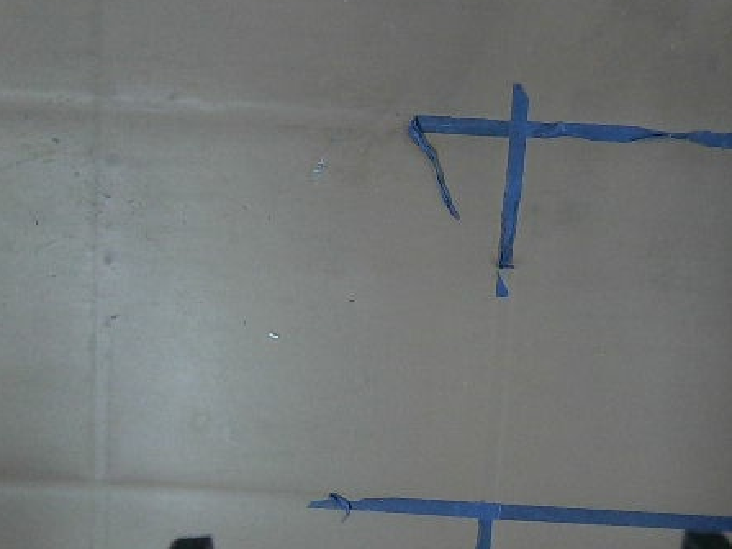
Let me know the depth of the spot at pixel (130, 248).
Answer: 47.3 cm
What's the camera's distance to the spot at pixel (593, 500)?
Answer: 48.5 cm
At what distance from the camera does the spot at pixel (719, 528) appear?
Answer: 48.4 cm
